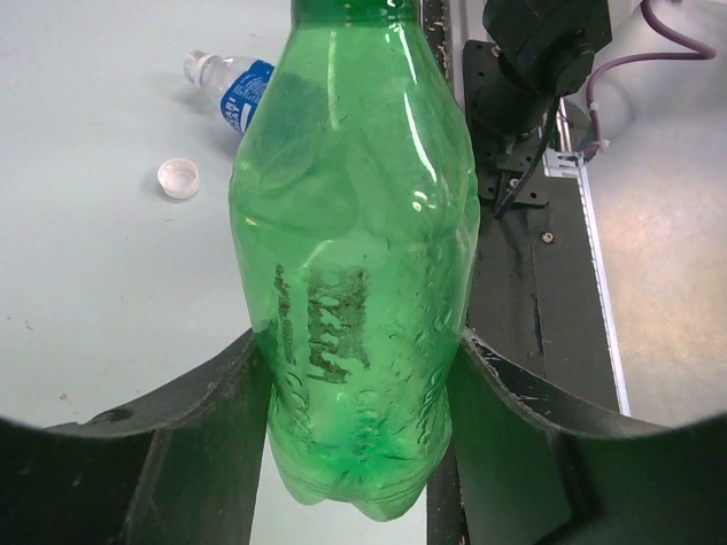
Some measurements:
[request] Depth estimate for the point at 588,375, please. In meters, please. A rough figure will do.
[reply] roughly 0.35 meters
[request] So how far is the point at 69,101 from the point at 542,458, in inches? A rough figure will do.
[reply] roughly 18 inches
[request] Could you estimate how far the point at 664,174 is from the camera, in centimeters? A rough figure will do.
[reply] roughly 44 centimeters
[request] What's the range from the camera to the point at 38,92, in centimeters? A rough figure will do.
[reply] roughly 39 centimeters
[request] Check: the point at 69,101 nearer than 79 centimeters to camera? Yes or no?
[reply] yes
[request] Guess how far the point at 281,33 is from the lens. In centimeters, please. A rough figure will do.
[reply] roughly 45 centimeters
